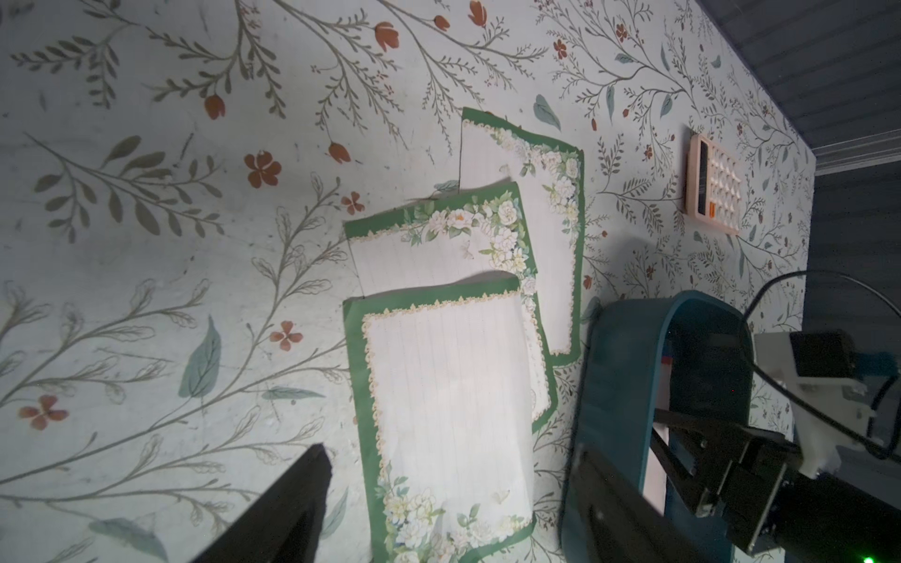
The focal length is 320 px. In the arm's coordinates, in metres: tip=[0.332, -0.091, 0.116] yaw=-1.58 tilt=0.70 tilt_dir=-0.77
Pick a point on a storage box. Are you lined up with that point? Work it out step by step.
Storage box: pixel (614, 390)
Going straight down, the gripper lands at: (363, 377)
Error right in the image ~ 0.176 m
Error up in the image ~ -0.025 m
Image right, in the arm's axes = (cos(yaw), sin(yaw)) = (cos(-1.58), sin(-1.58)) = (-0.009, -1.000)
Image up, in the arm's axes = (-sin(yaw), cos(yaw)) = (1.000, -0.009)
Move = error right * image right + error up * image up = 0.176 * (-0.009, -1.000) + (-0.025) * (1.000, -0.009) = (-0.027, -0.176) m
New position = tip + move = (0.332, -0.091) + (-0.027, -0.176) = (0.305, -0.267) m
Distance to move = sqrt((-0.027)**2 + (-0.176)**2) = 0.178 m
Lined up (within 0.02 m)? 0.178 >= 0.02, so no
